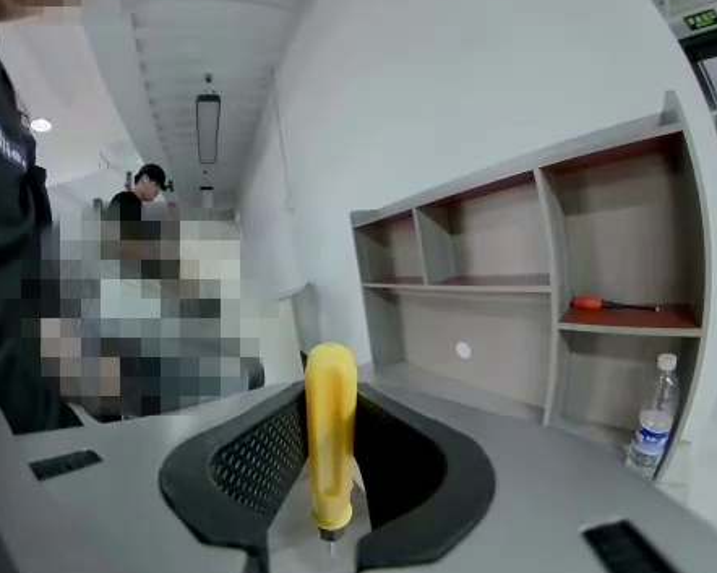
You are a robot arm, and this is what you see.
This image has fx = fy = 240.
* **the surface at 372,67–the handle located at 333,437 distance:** 42.6 in
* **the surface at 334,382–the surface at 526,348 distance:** 24.9 in
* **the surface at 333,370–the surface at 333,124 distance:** 48.3 in
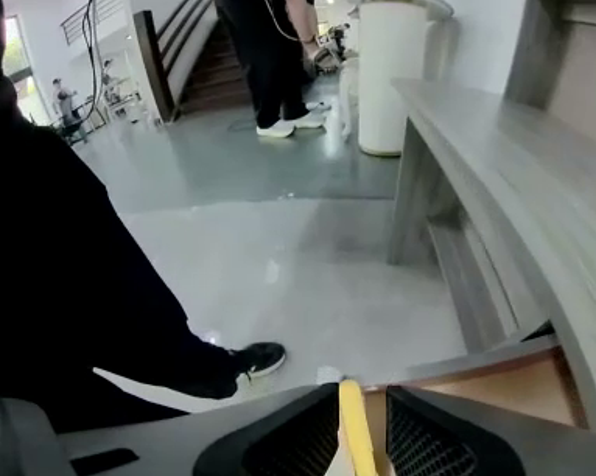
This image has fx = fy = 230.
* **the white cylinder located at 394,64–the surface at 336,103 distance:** 50.3 in
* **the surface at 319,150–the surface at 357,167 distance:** 11.2 in
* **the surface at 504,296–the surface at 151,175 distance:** 73.4 in
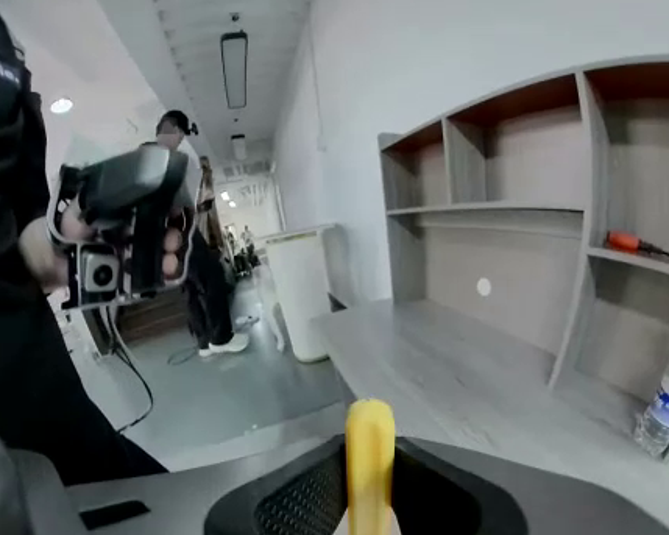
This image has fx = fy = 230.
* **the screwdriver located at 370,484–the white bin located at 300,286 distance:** 47.4 in
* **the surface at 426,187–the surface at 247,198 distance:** 156.1 in
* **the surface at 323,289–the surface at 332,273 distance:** 25.0 in
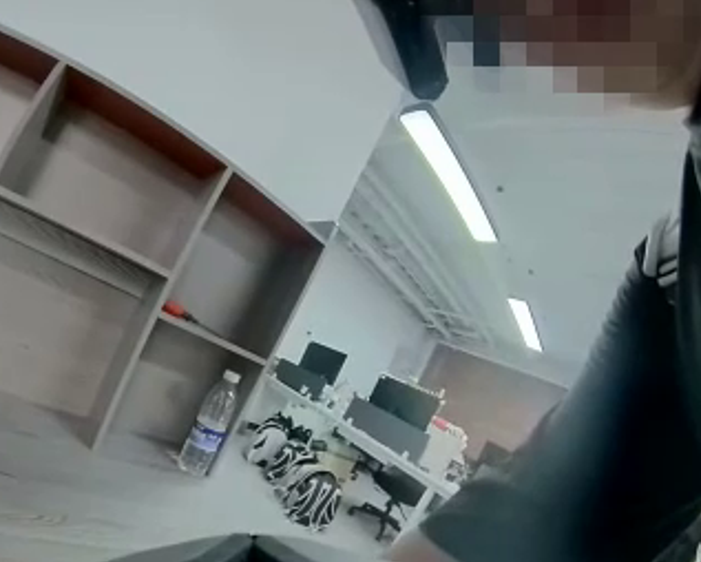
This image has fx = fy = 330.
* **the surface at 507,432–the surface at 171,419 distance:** 191.6 in
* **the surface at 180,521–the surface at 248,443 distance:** 114.2 in
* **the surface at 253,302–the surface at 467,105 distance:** 82.2 in
